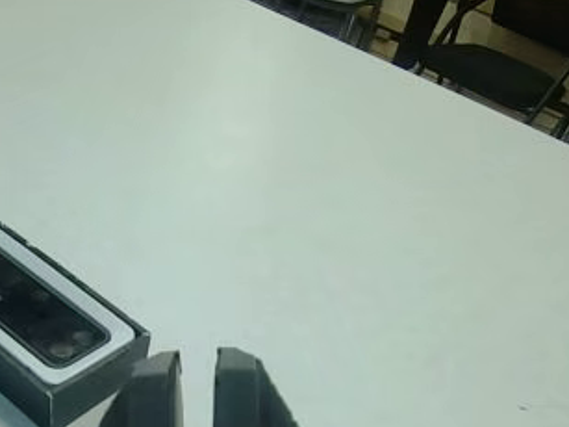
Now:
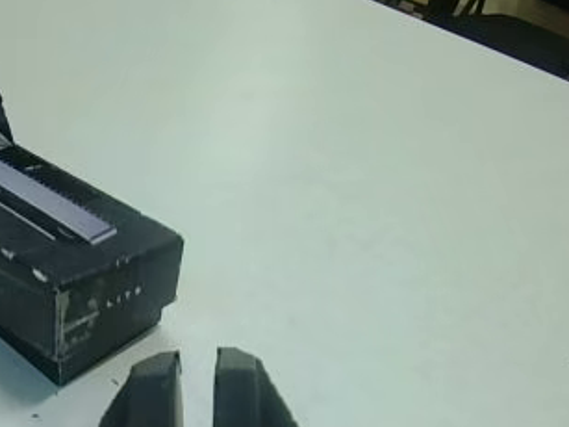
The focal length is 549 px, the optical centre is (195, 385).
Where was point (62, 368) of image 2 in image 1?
[53, 418]
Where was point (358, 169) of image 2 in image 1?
[330, 218]
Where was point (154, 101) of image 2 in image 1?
[139, 149]
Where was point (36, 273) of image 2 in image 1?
moved
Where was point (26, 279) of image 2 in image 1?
moved
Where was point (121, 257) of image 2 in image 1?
moved
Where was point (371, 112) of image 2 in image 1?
[343, 160]
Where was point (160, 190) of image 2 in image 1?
[144, 240]
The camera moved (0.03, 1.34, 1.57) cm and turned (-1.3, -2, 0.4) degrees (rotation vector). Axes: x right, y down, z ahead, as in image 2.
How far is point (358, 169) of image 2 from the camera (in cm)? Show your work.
Same point in image 1: (330, 218)
Lens distortion: small
With the camera's turn undone = (330, 218) rotated by (1.3, 2, -0.4) degrees = (350, 202)
Parallax in y = 202 − 169 = 33 px
Pixels from centre = 202 − 385 = -183 px
Depth = (focal length × move down − pixels from centre × move ahead) / parallax = (549 × 1.34 − (-183) × 1.57) / 33 = (735.66 − (-287.31)) / 33 = 1022.97 / 33 = 31.0 cm
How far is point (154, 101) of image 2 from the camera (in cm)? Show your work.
Same point in image 1: (139, 149)
Lens distortion: small
With the camera's turn undone = (139, 149) rotated by (1.3, 2, -0.4) degrees = (156, 135)
Parallax in y = 135 − 101 = 34 px
Pixels from centre = 135 − 385 = -250 px
Depth = (focal length × move down − pixels from centre × move ahead) / parallax = (549 × 1.34 − (-250) × 1.57) / 34 = (735.66 − (-392.5)) / 34 = 1128.16 / 34 = 33.2 cm
